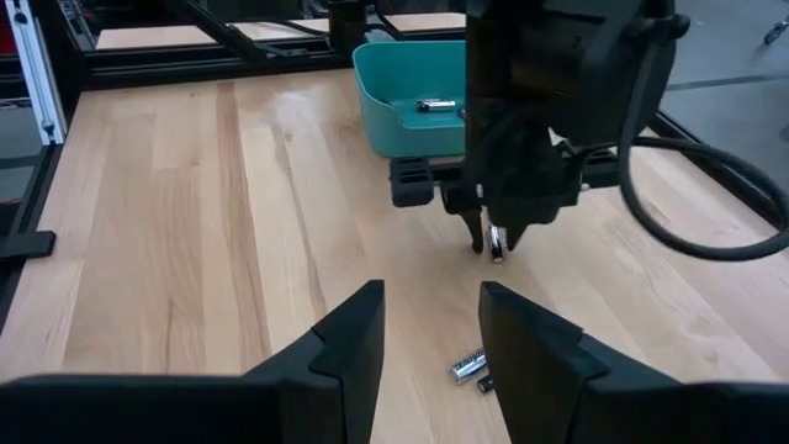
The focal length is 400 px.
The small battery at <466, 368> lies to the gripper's right.
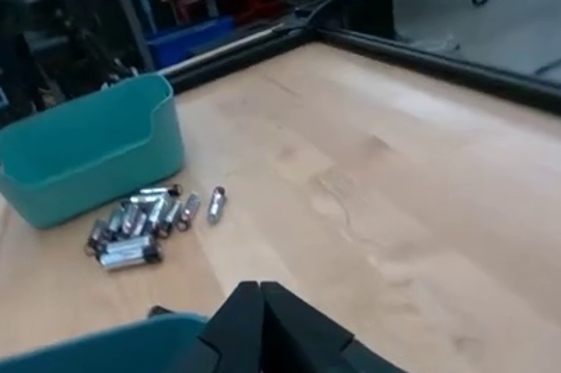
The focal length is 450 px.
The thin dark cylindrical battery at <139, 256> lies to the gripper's left.
